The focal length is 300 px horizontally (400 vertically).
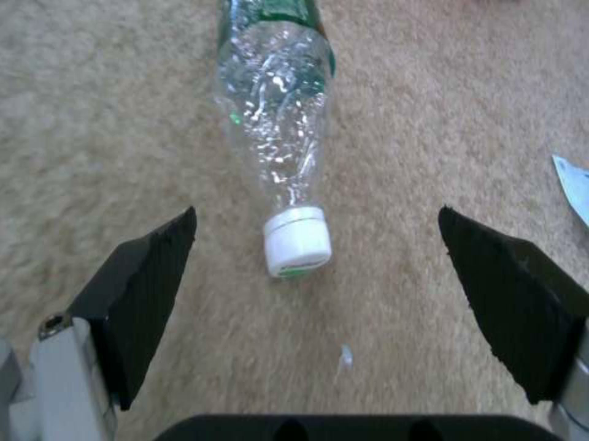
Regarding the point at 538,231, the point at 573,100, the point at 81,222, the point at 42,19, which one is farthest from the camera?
the point at 573,100

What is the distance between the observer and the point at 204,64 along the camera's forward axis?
0.671 feet

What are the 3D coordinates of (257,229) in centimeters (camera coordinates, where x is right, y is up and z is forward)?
(-2.1, -0.5, 16.9)

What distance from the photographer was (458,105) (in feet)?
0.883

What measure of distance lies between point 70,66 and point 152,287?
0.495 feet

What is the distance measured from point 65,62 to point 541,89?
43.5 cm

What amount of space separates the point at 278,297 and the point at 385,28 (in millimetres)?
232

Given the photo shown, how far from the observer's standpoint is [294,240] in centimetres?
15.6

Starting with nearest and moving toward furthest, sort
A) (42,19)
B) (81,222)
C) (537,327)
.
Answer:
(537,327), (81,222), (42,19)

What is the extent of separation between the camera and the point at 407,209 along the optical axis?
205mm

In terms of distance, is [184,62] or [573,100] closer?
[184,62]

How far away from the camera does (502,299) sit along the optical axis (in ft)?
0.294

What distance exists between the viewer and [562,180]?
270mm

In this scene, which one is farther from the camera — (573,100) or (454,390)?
(573,100)

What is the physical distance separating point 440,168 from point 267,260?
153 mm

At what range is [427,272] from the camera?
7.48 inches

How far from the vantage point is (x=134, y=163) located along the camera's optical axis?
16.3 cm

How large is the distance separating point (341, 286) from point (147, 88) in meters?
0.149

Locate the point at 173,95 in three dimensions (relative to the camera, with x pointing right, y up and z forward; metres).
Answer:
(-0.077, 0.059, 0.188)

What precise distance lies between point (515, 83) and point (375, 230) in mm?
246

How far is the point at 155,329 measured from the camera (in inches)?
3.51

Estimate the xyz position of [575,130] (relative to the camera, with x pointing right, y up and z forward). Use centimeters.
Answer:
(29.5, 7.0, 31.1)

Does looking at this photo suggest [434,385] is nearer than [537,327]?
No
